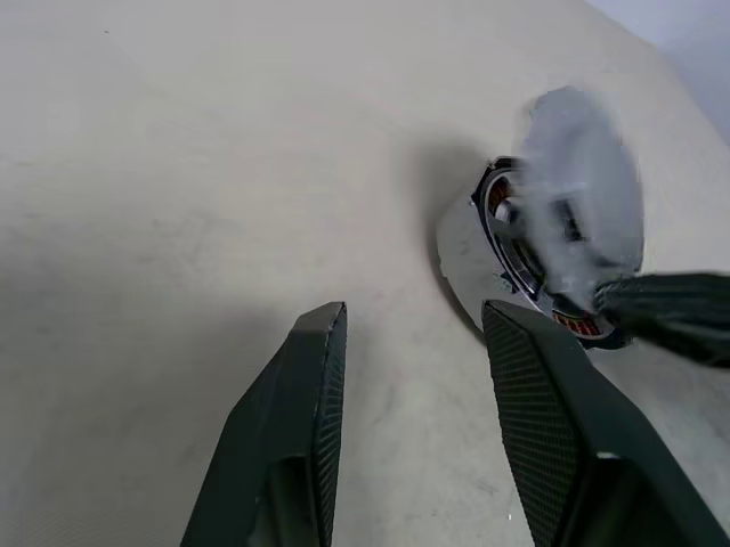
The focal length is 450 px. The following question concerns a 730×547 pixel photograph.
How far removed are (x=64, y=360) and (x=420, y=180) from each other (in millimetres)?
156

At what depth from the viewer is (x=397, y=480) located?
132mm

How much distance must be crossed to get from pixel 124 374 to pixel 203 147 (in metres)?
0.081

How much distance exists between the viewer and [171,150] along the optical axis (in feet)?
0.478

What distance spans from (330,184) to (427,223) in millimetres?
47

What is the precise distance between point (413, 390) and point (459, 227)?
0.063 metres

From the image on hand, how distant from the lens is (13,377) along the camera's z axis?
0.099 metres

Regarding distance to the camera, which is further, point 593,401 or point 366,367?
point 366,367

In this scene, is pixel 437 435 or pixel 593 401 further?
pixel 437 435

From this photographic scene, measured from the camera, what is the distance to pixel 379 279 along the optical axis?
167 mm

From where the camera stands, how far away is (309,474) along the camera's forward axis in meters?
0.061

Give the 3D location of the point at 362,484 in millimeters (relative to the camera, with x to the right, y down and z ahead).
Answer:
(-1, 59, 126)

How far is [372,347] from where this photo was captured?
151mm

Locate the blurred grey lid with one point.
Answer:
(581, 194)

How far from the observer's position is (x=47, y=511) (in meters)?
0.091

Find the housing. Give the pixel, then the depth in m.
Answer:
(514,244), 0.169 m

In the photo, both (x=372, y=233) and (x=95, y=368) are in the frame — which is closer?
(x=95, y=368)

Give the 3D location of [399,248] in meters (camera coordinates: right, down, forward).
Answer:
(0.014, -0.011, 0.181)

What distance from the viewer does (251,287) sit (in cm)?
13.9
